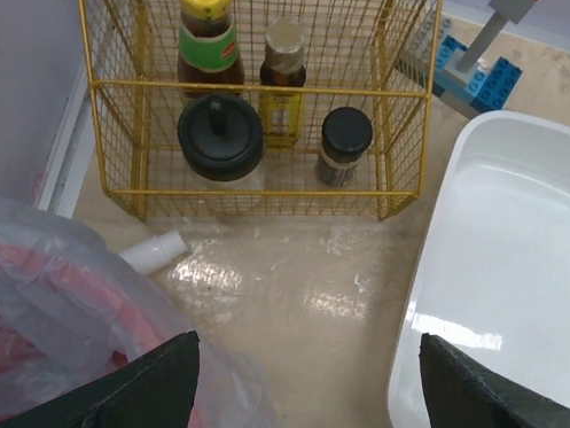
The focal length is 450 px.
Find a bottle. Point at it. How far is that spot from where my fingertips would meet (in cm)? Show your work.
Where the fingertips would meet: at (308, 340), depth ≈ 14.8 cm
Bottle: at (209, 59), depth ≈ 30.8 cm
Ahead = object depth − fingertip depth = 30.8 − 14.8 = 16.0 cm
Right of the fingertips ≈ -7.8 cm
Down from the fingertips ≈ -16.8 cm
Straight-line distance = √(ahead² + right² + down²) = √(16.0² + (-7.8)² + (-16.8)²) = 24.5 cm
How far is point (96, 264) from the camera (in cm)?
23.4
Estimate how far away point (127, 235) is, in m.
0.45
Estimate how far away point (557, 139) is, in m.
0.47
